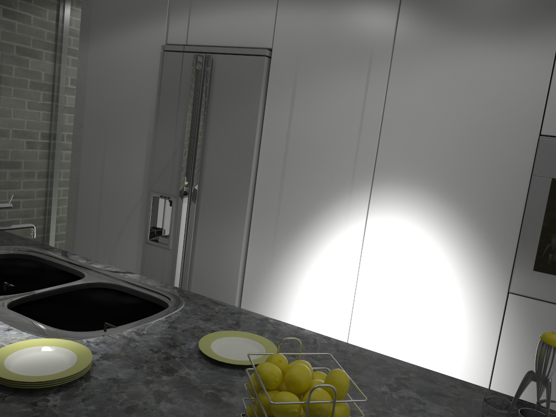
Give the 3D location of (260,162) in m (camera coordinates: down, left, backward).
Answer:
(-0.26, 0.10, -2.83)

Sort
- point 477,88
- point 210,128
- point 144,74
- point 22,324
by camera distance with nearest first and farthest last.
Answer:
point 22,324, point 477,88, point 210,128, point 144,74

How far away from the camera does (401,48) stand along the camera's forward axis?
2.41 m

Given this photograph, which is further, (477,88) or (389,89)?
(389,89)

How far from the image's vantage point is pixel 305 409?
930 millimetres

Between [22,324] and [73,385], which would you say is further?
[22,324]

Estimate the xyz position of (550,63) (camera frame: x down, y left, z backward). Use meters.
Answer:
(-0.60, -1.14, -2.11)

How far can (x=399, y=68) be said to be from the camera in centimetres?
242

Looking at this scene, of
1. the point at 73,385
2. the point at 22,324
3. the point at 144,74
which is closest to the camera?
the point at 73,385

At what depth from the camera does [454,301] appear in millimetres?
2366

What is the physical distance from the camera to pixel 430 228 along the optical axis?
2.40 meters

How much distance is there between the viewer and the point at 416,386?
132 centimetres

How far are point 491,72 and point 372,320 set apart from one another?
51.2 inches

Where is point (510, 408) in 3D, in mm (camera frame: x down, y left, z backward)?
(413, -480, -1045)

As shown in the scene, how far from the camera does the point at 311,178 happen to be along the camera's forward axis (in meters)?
2.68

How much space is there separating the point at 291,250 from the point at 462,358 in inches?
39.6

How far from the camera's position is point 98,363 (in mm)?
1231

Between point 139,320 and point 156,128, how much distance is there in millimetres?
1848

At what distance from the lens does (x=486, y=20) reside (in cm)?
222

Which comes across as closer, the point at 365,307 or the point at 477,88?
the point at 477,88

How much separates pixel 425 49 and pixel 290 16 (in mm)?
754

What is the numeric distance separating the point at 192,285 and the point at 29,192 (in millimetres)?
2362

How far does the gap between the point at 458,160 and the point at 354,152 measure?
50cm
